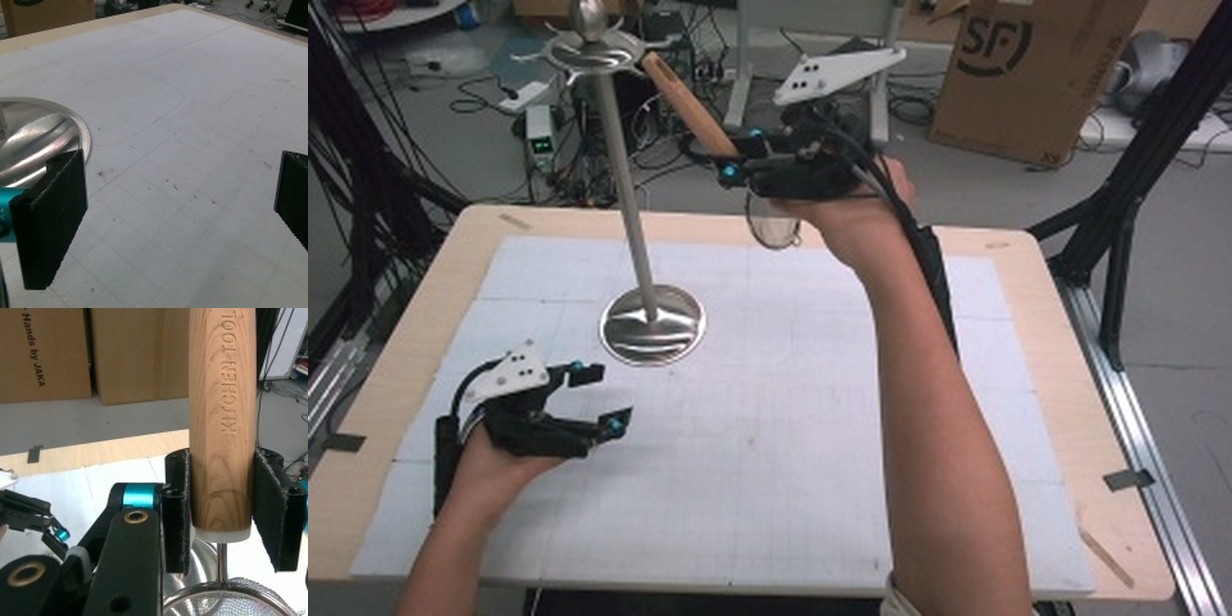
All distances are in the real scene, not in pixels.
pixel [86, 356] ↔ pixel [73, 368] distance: 0.12 meters.
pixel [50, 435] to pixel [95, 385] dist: 0.58 meters.
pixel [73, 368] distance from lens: 1.88 meters.
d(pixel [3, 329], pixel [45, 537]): 1.67 meters.
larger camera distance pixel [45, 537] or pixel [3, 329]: Pixel [3, 329].
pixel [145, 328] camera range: 1.73 meters.
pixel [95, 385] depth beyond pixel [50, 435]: 0.38 meters.
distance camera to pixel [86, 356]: 1.85 meters.
